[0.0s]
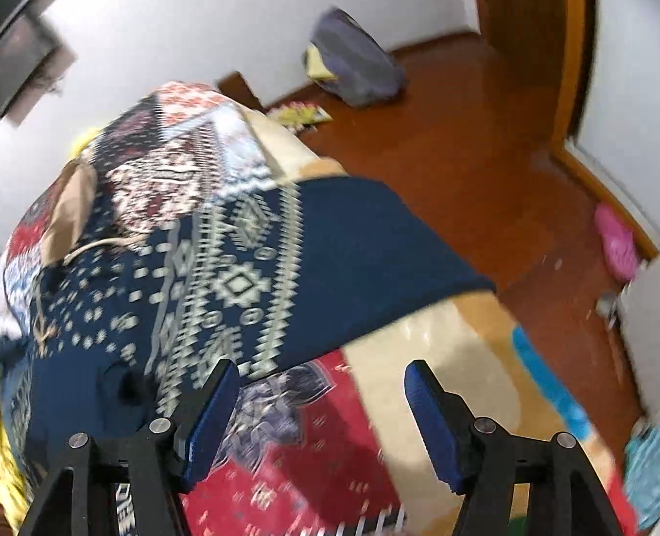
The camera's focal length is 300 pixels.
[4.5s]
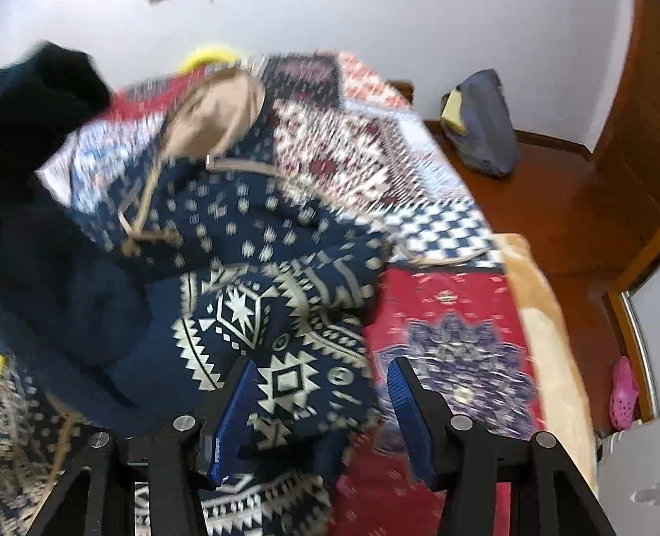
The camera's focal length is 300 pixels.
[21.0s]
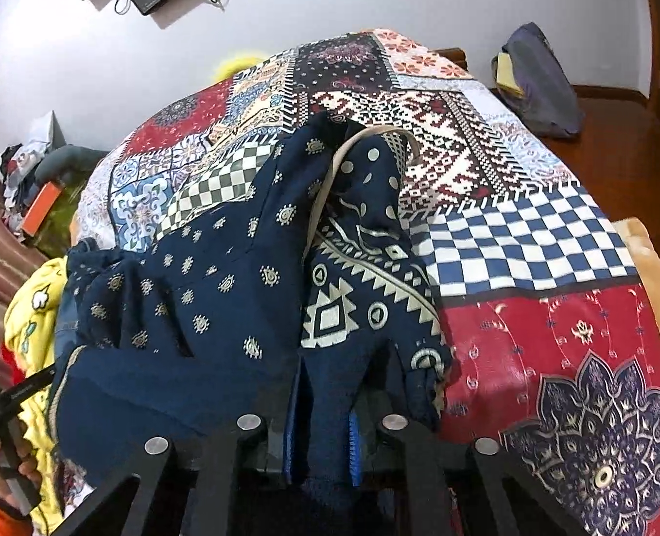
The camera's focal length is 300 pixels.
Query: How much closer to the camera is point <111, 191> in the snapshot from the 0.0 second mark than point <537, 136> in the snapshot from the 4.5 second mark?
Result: 87.3 centimeters.
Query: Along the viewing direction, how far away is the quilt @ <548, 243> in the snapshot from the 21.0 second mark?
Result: 15.4 centimeters.
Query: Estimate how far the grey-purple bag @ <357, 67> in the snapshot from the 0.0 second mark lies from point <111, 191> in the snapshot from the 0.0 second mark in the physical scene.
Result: 100.7 centimeters.
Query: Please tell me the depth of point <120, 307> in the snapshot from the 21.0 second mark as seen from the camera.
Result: 15.5 centimeters.
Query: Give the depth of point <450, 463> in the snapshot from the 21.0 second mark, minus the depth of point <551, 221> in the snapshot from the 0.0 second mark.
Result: -60.3 centimeters.
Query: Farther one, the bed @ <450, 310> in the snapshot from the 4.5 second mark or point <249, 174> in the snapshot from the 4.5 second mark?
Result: Point <249, 174> in the snapshot from the 4.5 second mark.
